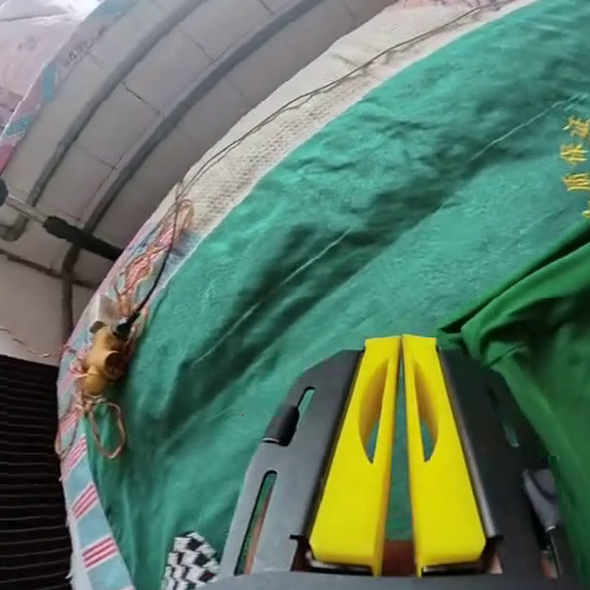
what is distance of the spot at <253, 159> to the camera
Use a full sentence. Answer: The picture puts the spot at <253, 159> at a depth of 21.6 inches.
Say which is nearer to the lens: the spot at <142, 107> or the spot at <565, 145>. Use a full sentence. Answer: Between the spot at <142, 107> and the spot at <565, 145>, the one closer to the camera is the spot at <565, 145>.
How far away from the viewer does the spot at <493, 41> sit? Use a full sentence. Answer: The spot at <493, 41> appears at a camera distance of 13.8 inches.
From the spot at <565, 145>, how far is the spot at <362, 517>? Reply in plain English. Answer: Straight-line distance, the spot at <565, 145> to the spot at <362, 517>: 15.5 inches.
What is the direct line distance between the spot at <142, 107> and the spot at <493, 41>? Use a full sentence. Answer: From the spot at <142, 107> to the spot at <493, 41> it is 41.5 inches.
